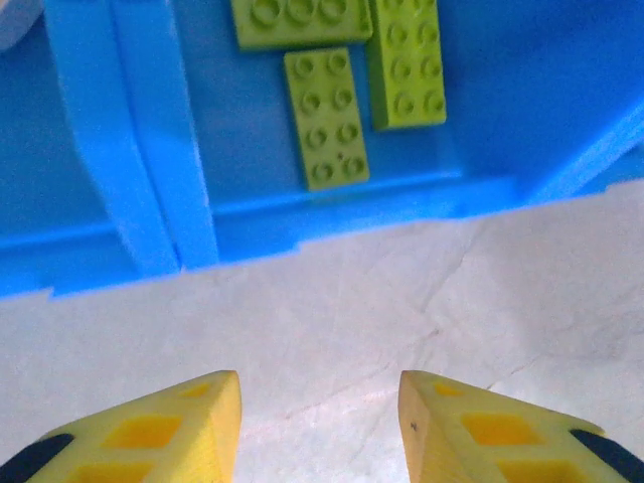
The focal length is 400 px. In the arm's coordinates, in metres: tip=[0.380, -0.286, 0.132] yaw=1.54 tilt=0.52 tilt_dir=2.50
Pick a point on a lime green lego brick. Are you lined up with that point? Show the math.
Lime green lego brick: at (267, 24)
Where the gripper would land: (248, 307)
Offset right in the picture ≈ 0.006 m
Offset up in the picture ≈ 0.129 m
Picture right, in the arm's axes = (cos(yaw), sin(yaw)) = (cos(1.54), sin(1.54)) = (0.031, 1.000)
Picture up, in the arm's axes = (-sin(yaw), cos(yaw)) = (-1.000, 0.031)
Move = offset right × picture right + offset up × picture up = 0.006 × (0.031, 1.000) + 0.129 × (-1.000, 0.031) = (-0.129, 0.010) m
Target = tip + move = (0.380, -0.286) + (-0.129, 0.010) = (0.251, -0.276) m
Distance to move = √((-0.129)² + 0.010²) = 0.129 m
Lined up (within 0.02 m)? 0.129 ≥ 0.02, so no
